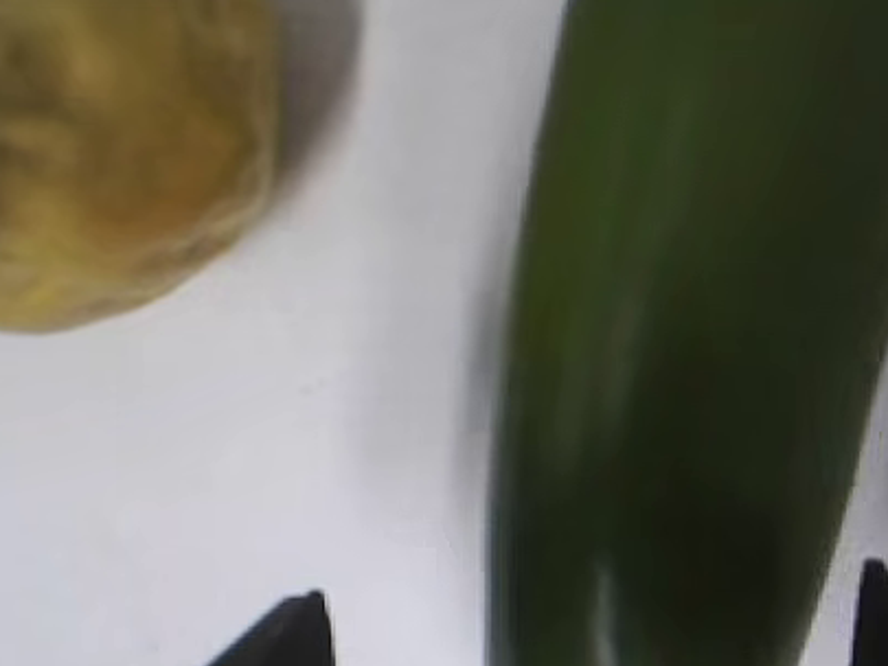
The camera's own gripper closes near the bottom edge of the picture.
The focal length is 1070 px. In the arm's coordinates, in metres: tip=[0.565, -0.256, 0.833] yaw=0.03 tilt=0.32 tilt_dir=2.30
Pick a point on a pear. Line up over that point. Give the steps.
Pear: at (62, 125)
Where the gripper would land: (594, 650)
Error right in the picture ≈ -0.054 m
Error up in the picture ≈ 0.057 m
Picture right, in the arm's axes = (cos(yaw), sin(yaw)) = (cos(0.03), sin(0.03)) = (1.000, 0.030)
Picture up, in the arm's axes = (-sin(yaw), cos(yaw)) = (-0.030, 1.000)
Move = error right × picture right + error up × picture up = -0.054 × (1.000, 0.030) + 0.057 × (-0.030, 1.000) = (-0.056, 0.055) m
Goal = tip + move = (0.565, -0.256) + (-0.056, 0.055) = (0.509, -0.201) m
Distance to move = √((-0.056)² + 0.055²) = 0.078 m
Lined up before the move (within 0.02 m)? 0.078 ≥ 0.02, so no
